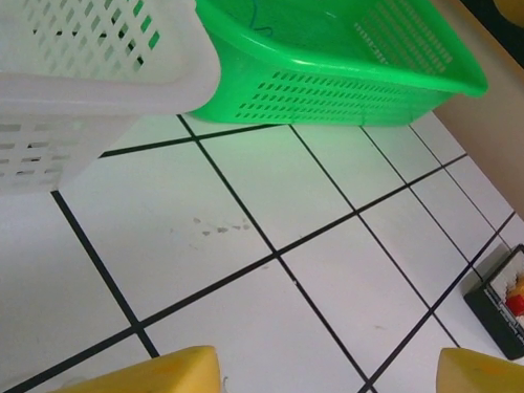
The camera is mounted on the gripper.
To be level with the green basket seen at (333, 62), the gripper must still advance 20 cm.
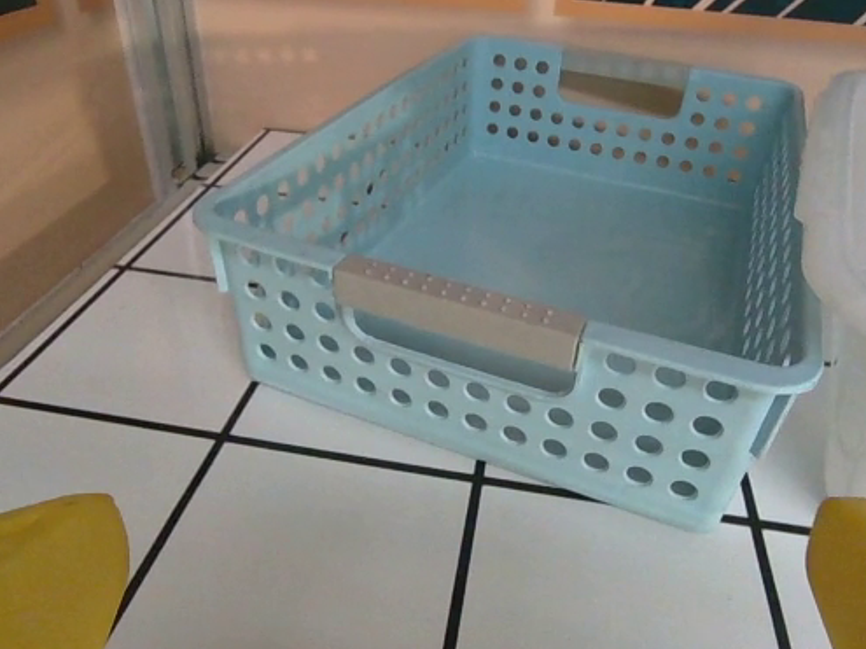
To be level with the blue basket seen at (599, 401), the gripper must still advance 10 cm.
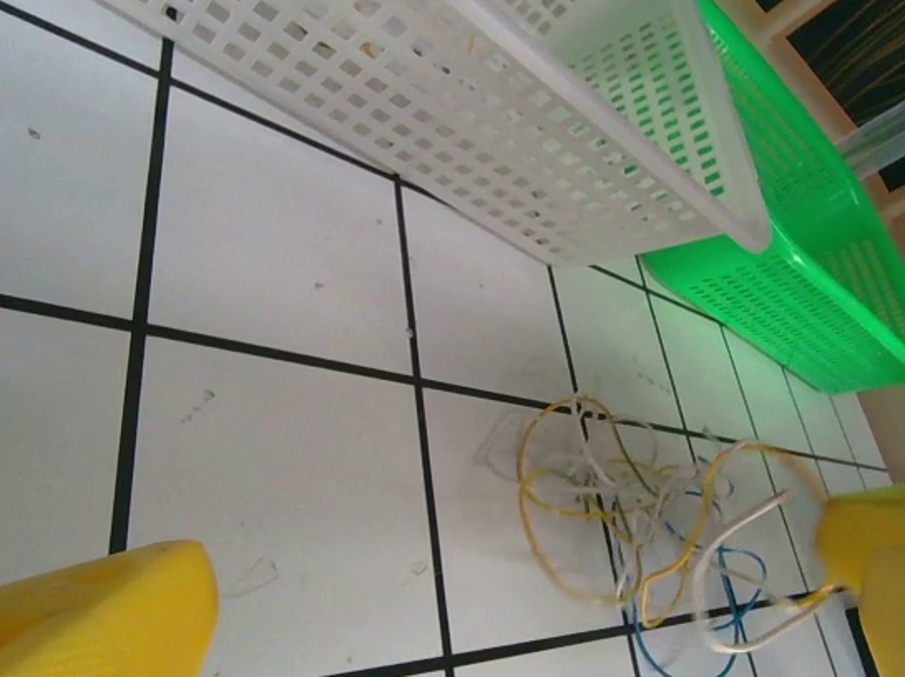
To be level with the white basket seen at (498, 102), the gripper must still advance 18 cm.
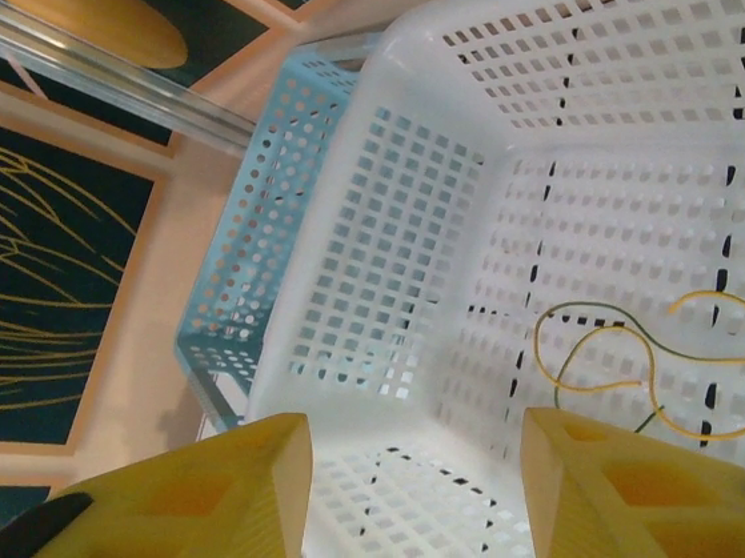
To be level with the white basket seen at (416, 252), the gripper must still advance 22 cm.
